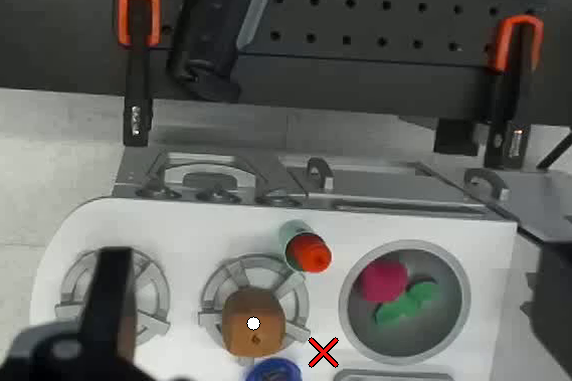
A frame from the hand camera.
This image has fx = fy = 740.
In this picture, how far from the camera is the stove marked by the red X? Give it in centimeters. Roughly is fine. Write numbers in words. Ninety-three centimetres
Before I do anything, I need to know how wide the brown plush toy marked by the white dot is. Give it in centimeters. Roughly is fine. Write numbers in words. Seven centimetres
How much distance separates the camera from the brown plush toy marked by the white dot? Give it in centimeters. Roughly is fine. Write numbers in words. Eighty-five centimetres
